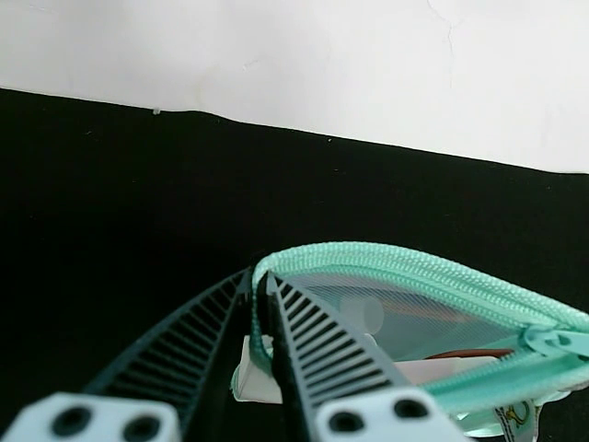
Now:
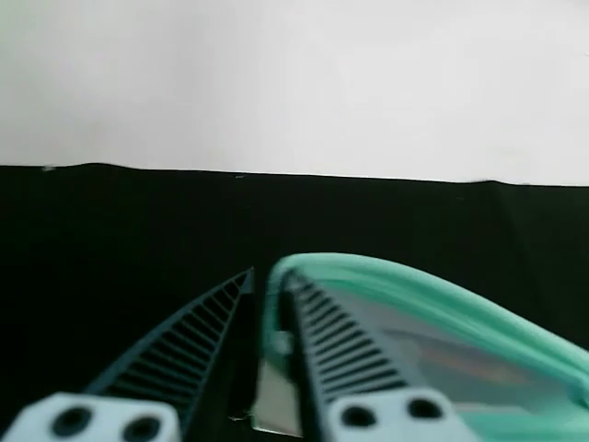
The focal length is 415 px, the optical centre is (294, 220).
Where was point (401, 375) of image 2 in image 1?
on the gripper
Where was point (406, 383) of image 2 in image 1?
on the gripper
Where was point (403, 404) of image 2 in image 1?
on the gripper
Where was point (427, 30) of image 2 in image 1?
out of view
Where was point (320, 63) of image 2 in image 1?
out of view
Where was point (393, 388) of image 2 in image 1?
on the gripper
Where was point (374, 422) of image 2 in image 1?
on the gripper
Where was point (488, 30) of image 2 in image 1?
out of view
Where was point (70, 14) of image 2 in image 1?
out of view
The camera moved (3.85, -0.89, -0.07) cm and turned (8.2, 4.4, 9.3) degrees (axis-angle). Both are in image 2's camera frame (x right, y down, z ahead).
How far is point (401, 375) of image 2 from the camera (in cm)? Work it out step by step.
Same point in image 1: it moves with the camera, so can't triangulate
Depth by eye ~ 8.8 cm
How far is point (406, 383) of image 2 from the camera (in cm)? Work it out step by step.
Same point in image 1: it moves with the camera, so can't triangulate
Depth by eye ~ 8.6 cm
